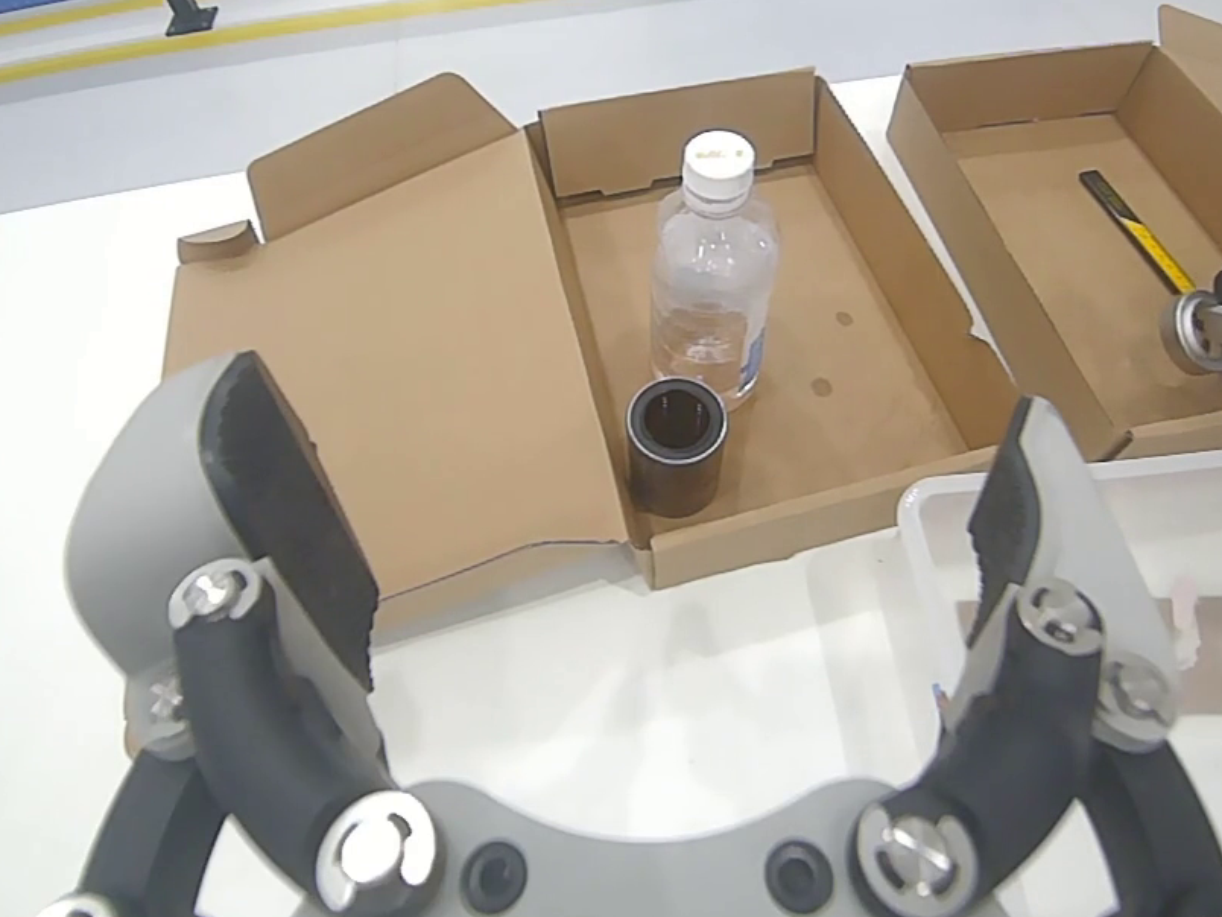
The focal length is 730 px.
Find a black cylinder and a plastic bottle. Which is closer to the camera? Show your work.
Black cylinder: at (674, 446), depth ≈ 39.0 cm
Plastic bottle: at (713, 271), depth ≈ 33.8 cm
Comparison: 33.8 < 39.0
Closer: plastic bottle
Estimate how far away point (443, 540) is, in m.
0.358
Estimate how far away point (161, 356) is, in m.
0.480
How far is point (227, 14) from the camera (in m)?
2.218
